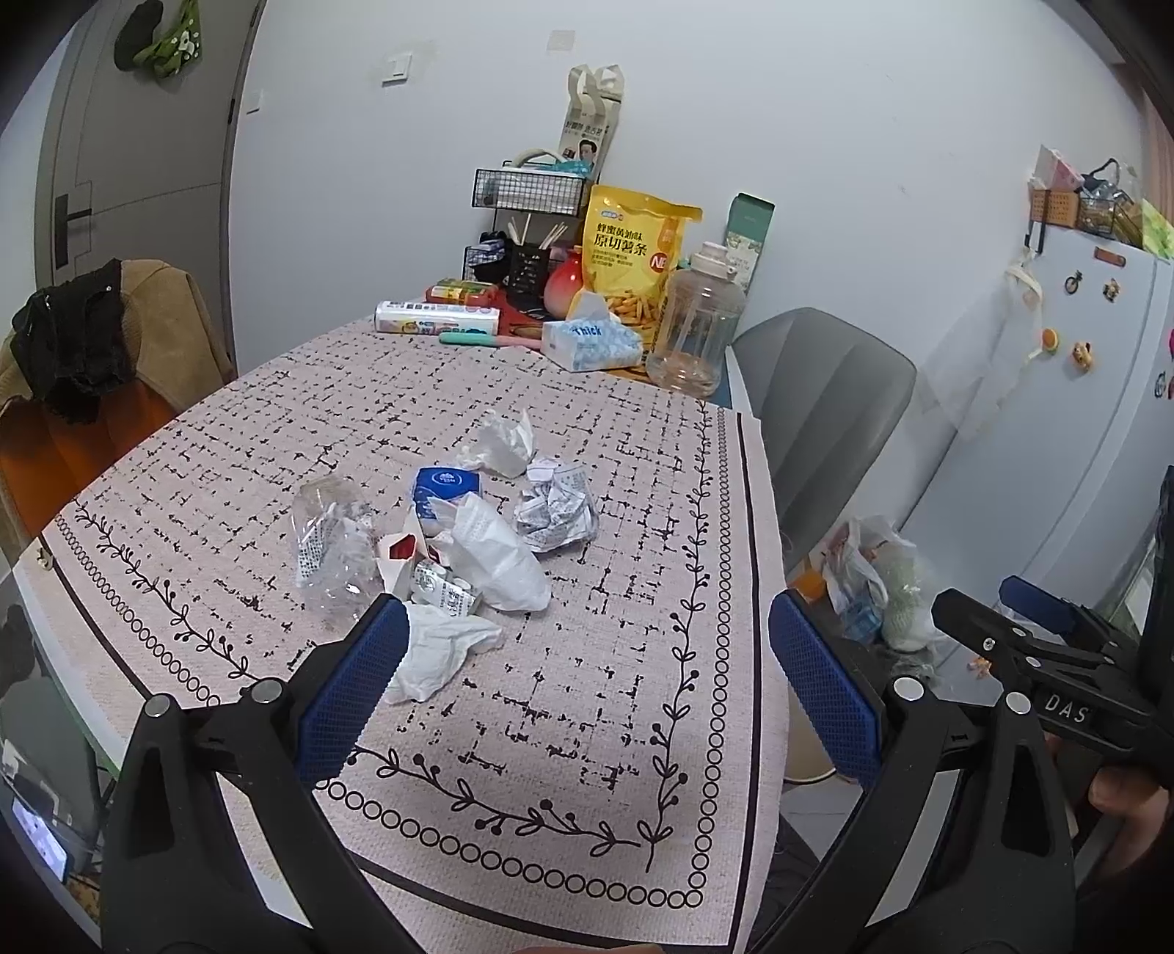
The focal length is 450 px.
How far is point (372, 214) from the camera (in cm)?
108.4
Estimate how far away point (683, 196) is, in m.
0.904
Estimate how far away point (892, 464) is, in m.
1.094
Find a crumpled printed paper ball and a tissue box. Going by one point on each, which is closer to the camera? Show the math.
Crumpled printed paper ball: at (556, 507), depth ≈ 32.5 cm
Tissue box: at (591, 342), depth ≈ 63.3 cm
Compare the depths: 32.5 < 63.3
Closer to the camera: crumpled printed paper ball
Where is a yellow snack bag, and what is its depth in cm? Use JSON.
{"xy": [635, 254], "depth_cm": 74.1}
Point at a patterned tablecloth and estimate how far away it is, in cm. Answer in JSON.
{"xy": [573, 676], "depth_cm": 26.5}
